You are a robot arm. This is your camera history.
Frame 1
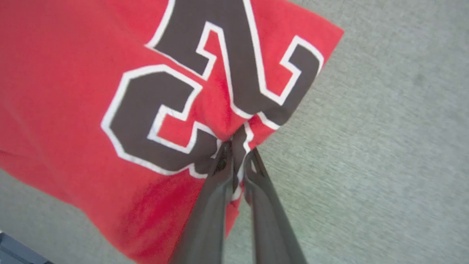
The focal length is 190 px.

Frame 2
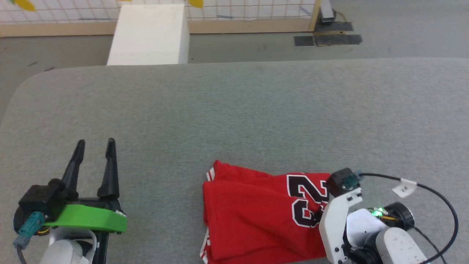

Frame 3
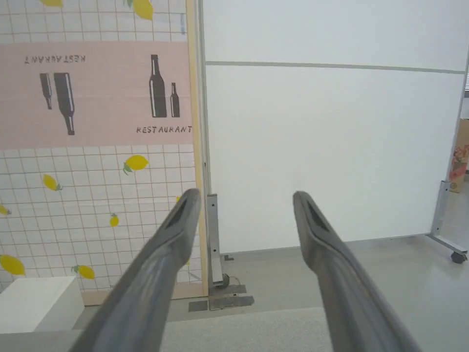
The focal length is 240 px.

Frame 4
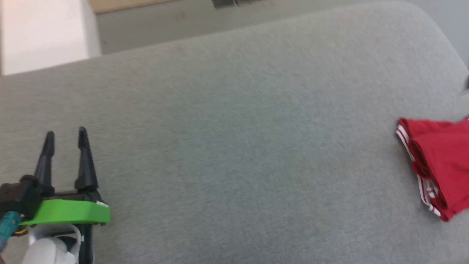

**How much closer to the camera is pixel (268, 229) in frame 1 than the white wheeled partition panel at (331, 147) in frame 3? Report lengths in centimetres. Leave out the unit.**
97.8

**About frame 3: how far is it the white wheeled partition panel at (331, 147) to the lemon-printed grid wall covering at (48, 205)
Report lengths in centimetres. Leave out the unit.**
109.6

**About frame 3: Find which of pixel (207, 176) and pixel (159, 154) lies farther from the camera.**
pixel (207, 176)

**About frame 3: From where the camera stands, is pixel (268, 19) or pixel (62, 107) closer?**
pixel (62, 107)

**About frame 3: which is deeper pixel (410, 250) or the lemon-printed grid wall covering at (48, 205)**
pixel (410, 250)

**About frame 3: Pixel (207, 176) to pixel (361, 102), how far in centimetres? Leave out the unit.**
71.8

